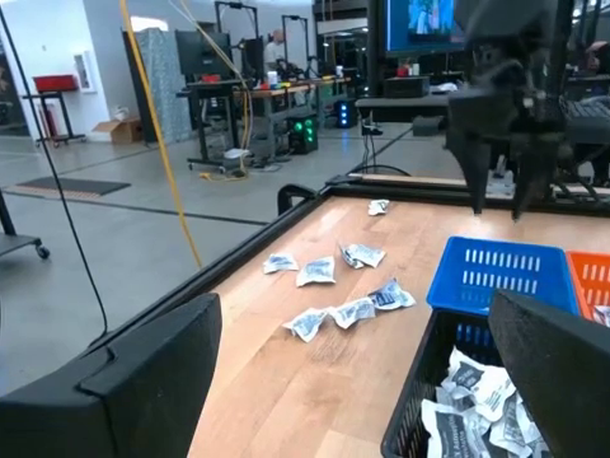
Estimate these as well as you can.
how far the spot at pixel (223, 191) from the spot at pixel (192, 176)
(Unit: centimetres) 60.0 centimetres
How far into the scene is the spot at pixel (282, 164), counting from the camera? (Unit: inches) 151.1 inches
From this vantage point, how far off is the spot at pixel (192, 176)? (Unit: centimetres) 364.0 centimetres
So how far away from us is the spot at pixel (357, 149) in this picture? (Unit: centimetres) 417.2 centimetres
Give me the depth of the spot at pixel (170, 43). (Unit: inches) 160.3 inches
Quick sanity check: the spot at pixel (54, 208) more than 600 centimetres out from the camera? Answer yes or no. no
